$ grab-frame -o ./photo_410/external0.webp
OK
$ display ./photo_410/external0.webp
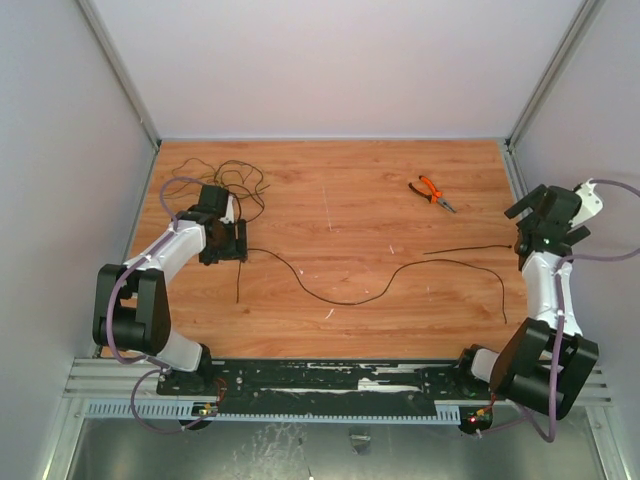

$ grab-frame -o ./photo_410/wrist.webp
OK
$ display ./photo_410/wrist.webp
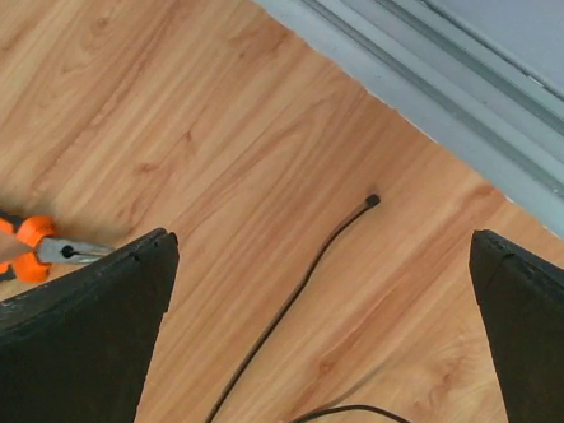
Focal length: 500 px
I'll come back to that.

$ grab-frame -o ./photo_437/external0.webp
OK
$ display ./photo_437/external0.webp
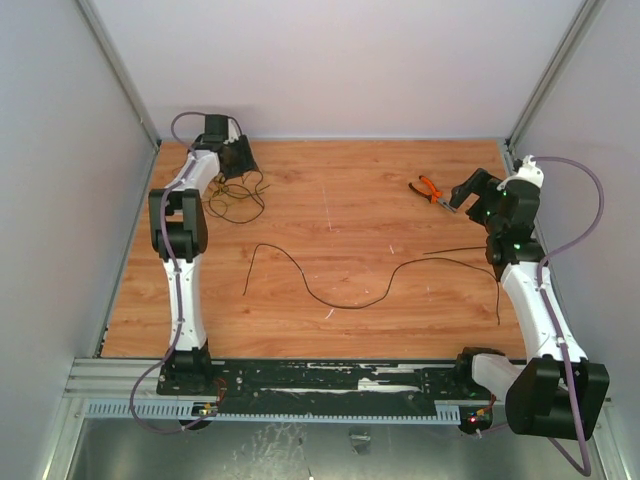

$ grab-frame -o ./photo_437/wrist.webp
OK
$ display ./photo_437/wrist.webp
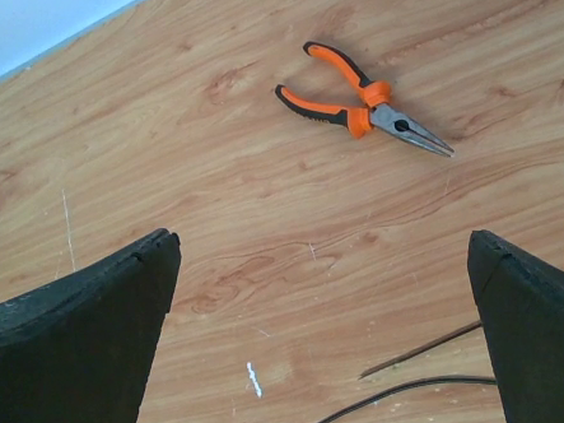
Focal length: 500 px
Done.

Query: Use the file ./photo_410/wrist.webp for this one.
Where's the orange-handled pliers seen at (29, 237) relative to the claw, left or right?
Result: left
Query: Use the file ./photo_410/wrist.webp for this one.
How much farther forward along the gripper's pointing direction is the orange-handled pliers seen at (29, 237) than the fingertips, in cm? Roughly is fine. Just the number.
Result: 11
